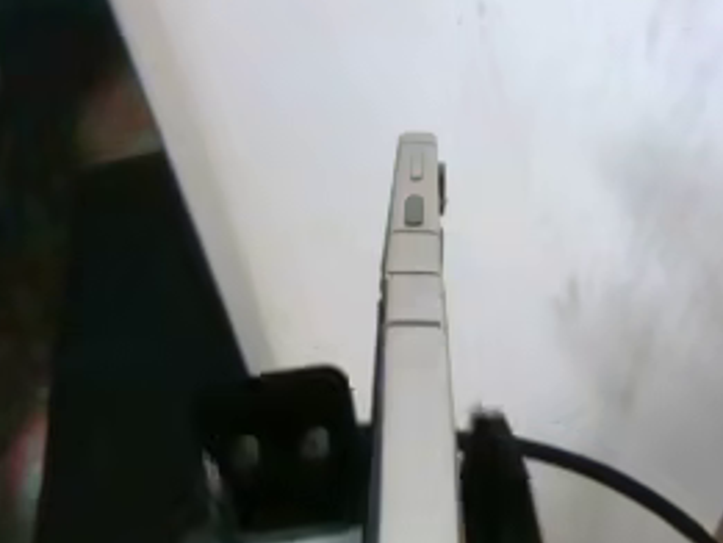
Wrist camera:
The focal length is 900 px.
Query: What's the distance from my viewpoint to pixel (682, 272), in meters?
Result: Depth: 0.553 m.
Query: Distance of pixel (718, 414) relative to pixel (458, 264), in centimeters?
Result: Looks like 29.0 cm.
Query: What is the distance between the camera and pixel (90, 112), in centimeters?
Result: It's roughly 43.2 cm from the lens.
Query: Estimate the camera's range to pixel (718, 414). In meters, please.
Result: Pixel (718, 414) sits about 0.678 m away.
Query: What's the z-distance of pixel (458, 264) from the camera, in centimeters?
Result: Around 53.0 cm.
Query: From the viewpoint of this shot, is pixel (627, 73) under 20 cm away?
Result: No.
